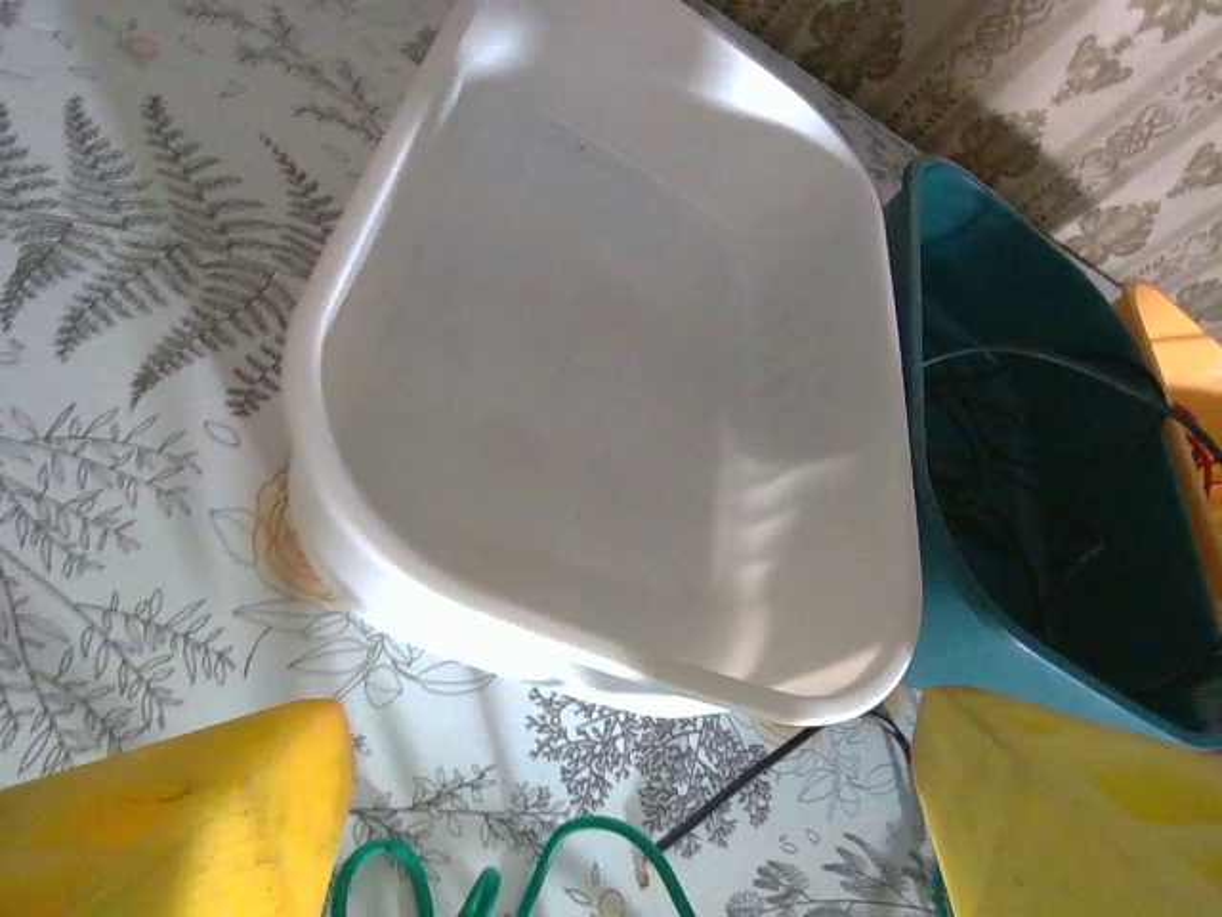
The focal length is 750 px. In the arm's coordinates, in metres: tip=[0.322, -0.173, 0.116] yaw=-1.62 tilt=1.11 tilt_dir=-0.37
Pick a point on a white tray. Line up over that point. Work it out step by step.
White tray: at (571, 381)
Going straight down, the gripper lands at: (393, 818)
Offset right in the image: about 0.037 m
Offset up in the image: about 0.133 m
Image right, in the arm's axes = (cos(yaw), sin(yaw)) = (cos(-1.62), sin(-1.62)) = (-0.049, -0.999)
Image up, in the arm's axes = (-sin(yaw), cos(yaw)) = (0.999, -0.049)
Move = offset right * image right + offset up * image up = 0.037 * (-0.049, -0.999) + 0.133 * (0.999, -0.049) = (0.131, -0.043) m
Goal = tip + move = (0.322, -0.173) + (0.131, -0.043) = (0.453, -0.216) m
Length of the move = sqrt(0.131^2 + (-0.043)^2) = 0.138 m
Lined up to begin with (within 0.02 m)? 0.138 >= 0.02, so no
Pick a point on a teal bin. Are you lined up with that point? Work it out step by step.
Teal bin: at (1033, 495)
Going straight down, the gripper lands at: (393, 818)
Offset right in the image: about 0.285 m
Offset up in the image: about 0.156 m
Image right, in the arm's axes = (cos(yaw), sin(yaw)) = (cos(-1.62), sin(-1.62)) = (-0.049, -0.999)
Image up, in the arm's axes = (-sin(yaw), cos(yaw)) = (0.999, -0.049)
Move = offset right * image right + offset up * image up = 0.285 * (-0.049, -0.999) + 0.156 * (0.999, -0.049) = (0.142, -0.292) m
Goal = tip + move = (0.322, -0.173) + (0.142, -0.292) = (0.464, -0.465) m
Length of the move = sqrt(0.142^2 + (-0.292)^2) = 0.325 m
Lined up (within 0.02 m)? 0.325 >= 0.02, so no
